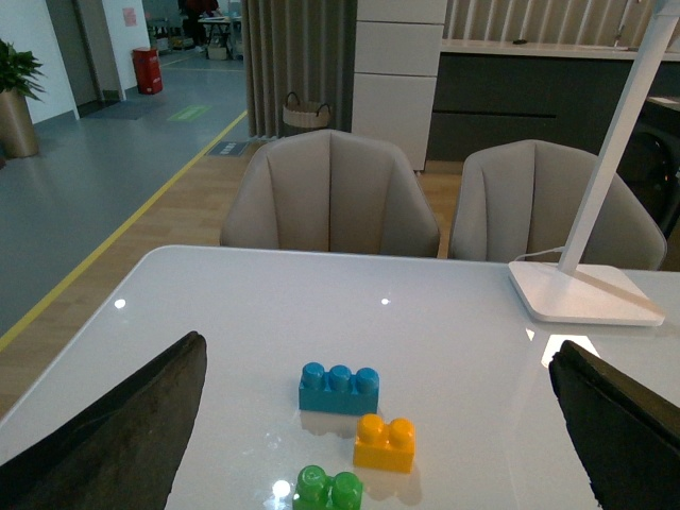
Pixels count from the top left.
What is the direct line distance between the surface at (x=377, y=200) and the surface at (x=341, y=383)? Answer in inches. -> 20.8 in
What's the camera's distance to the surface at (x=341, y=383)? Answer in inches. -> 19.3 in
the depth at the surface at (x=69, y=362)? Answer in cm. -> 58.8 cm
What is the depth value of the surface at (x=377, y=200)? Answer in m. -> 0.934 m
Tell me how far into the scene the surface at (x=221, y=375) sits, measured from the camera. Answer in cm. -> 57.3 cm
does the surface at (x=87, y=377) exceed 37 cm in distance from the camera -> yes
